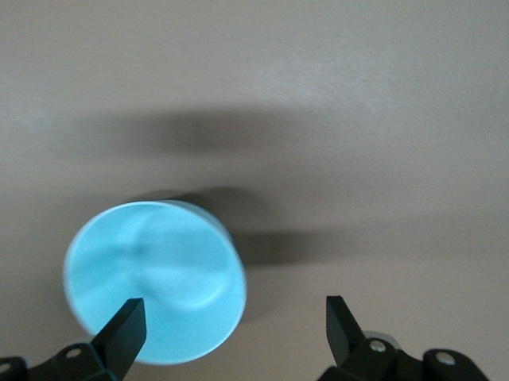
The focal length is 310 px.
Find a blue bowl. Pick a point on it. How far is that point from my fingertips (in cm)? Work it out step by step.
Where the fingertips would meet: pixel (236, 303), depth ≈ 16.4 cm
Blue bowl: pixel (165, 253), depth ≈ 24.9 cm
Ahead = object depth - fingertip depth = 24.9 - 16.4 = 8.5 cm
Right of the fingertips ≈ -6.3 cm
Down from the fingertips ≈ -0.9 cm
Distance = √(ahead² + right² + down²) = √(8.5² + (-6.3)² + (-0.9)²) = 10.6 cm
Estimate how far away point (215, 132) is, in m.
0.23
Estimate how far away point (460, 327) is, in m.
0.25
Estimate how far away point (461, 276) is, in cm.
24.2
